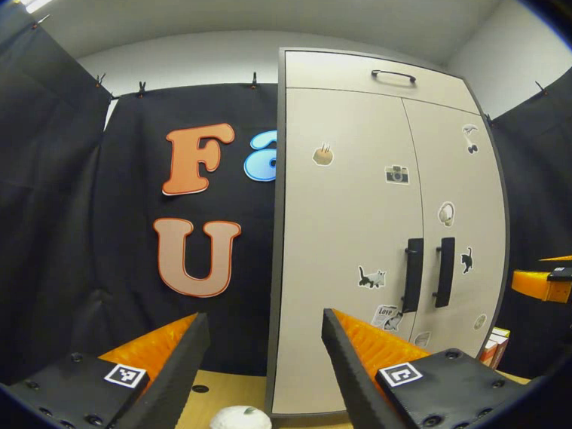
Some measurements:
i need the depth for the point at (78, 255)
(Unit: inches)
24.4 inches.
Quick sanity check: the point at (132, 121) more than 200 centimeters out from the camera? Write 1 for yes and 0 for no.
0
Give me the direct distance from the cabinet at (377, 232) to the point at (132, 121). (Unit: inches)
43.4 inches.
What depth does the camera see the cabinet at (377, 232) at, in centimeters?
39.8 centimeters.
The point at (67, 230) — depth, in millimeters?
586 millimeters.
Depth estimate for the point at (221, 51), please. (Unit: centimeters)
148.0 centimeters.
